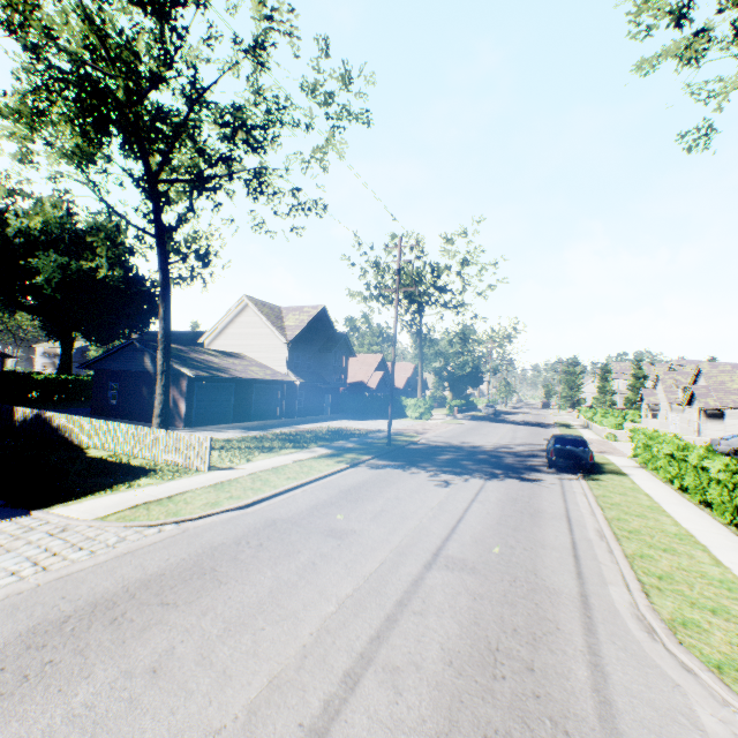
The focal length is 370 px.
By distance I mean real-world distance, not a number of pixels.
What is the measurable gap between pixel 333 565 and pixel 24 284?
61.0m

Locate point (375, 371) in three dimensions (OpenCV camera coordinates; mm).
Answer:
(850, 386, 49469)

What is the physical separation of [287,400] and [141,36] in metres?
25.6

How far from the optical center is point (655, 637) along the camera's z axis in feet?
18.1

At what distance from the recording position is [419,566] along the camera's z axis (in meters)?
7.25

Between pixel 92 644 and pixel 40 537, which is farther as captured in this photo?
pixel 40 537

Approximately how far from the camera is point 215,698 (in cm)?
402

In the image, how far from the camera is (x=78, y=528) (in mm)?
7934

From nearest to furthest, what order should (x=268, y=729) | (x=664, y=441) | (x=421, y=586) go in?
(x=268, y=729) < (x=421, y=586) < (x=664, y=441)

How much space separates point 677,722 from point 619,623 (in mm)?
1864

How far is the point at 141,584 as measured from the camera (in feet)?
19.9

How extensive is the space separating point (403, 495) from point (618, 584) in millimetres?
6125

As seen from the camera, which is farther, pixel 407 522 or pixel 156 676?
pixel 407 522

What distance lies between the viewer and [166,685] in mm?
4137

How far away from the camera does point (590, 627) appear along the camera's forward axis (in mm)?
5645

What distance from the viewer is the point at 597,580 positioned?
7.17 m

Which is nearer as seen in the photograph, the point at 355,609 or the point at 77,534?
the point at 355,609

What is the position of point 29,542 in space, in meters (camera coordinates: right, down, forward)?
(-6.61, 3.38, 7.18)

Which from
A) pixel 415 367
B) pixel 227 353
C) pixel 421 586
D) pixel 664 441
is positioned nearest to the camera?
pixel 421 586

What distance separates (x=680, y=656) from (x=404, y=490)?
809cm

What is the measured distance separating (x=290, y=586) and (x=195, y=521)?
3.74 meters

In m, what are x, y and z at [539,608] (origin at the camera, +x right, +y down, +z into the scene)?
(2.81, 3.96, 6.10)

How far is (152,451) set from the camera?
1598cm
